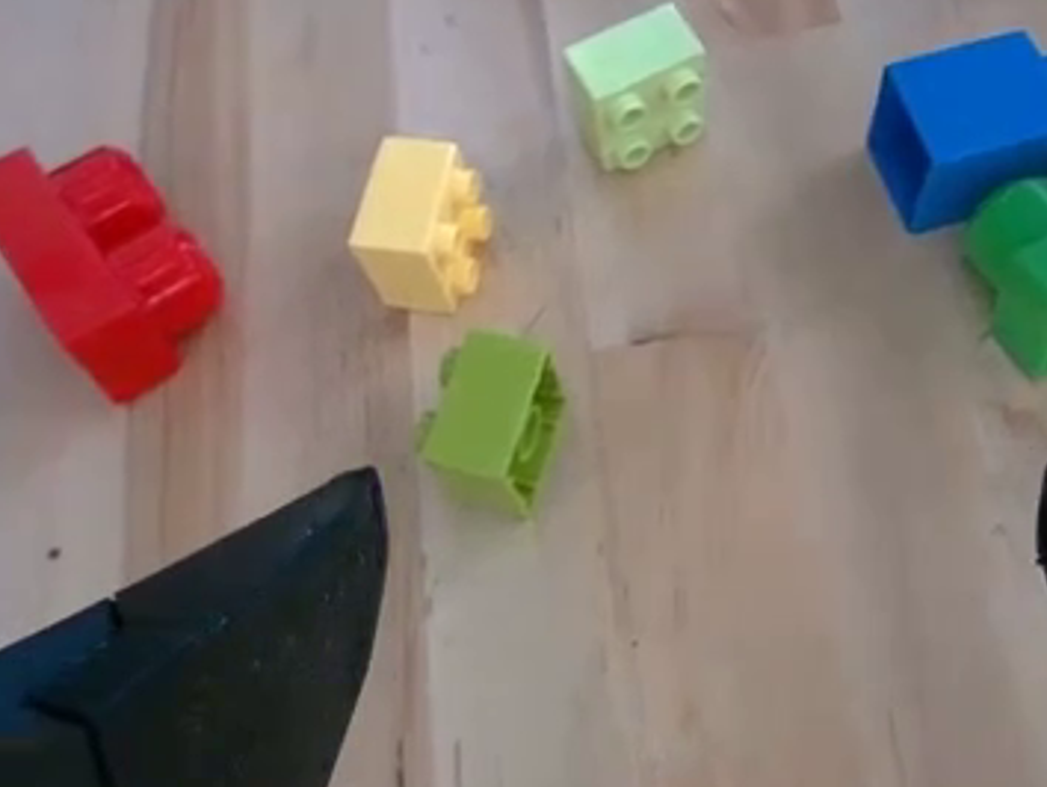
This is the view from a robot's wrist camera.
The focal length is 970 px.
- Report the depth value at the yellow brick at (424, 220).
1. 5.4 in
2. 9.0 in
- 2
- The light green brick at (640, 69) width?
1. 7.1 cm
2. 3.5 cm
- 2
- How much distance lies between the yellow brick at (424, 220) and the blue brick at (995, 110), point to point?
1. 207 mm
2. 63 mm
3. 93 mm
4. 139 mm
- 4
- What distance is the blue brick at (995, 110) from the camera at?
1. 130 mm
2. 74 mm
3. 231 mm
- 3
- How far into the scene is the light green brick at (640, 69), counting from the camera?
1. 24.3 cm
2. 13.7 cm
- 1
